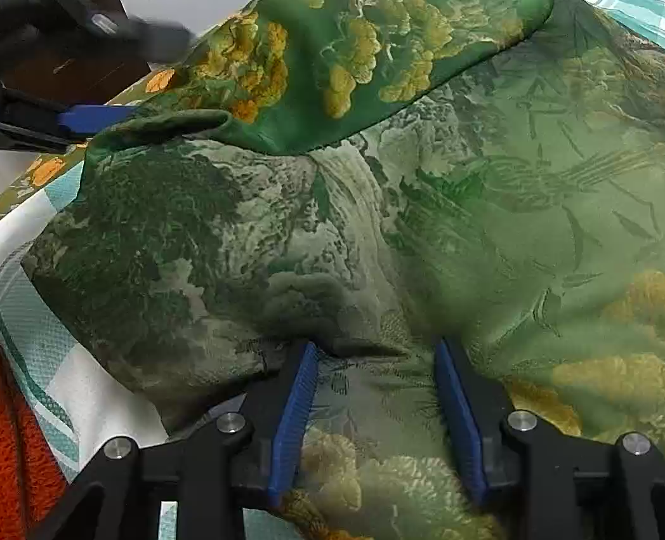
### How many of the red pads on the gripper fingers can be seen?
The pads are blue, not red.

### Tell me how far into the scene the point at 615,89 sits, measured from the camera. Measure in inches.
4.9 in.

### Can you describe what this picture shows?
Black gripper fingers with blue pads are near a shiny green patterned fabric, which lies over a white and teal striped cloth.

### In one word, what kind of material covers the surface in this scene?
Cloth

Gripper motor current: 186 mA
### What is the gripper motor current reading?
The gripper motor current is 186 mA.

